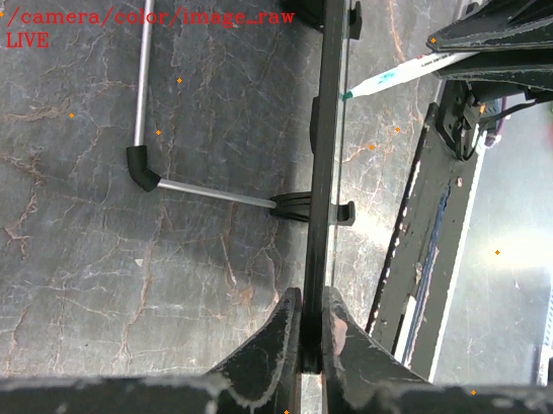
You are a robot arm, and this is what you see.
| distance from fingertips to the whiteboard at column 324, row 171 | 5 centimeters |
